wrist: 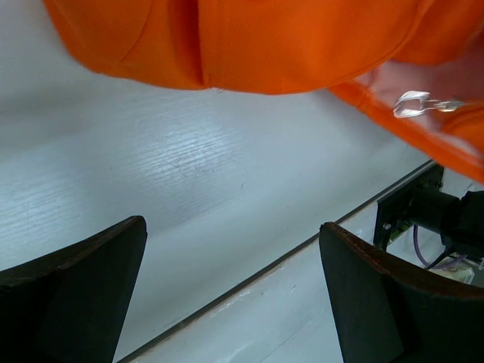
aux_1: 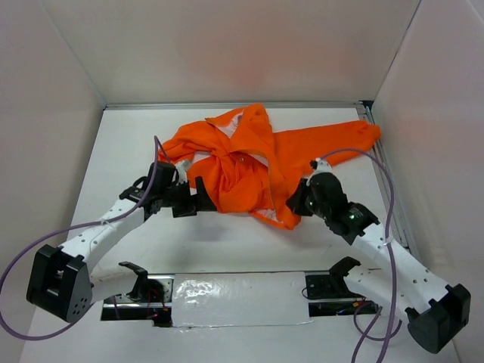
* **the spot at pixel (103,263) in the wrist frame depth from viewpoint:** 107 millimetres.
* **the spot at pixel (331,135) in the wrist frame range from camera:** 343 millimetres.
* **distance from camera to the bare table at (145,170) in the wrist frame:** 224 millimetres.
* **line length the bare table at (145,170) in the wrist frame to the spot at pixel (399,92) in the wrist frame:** 202 millimetres.
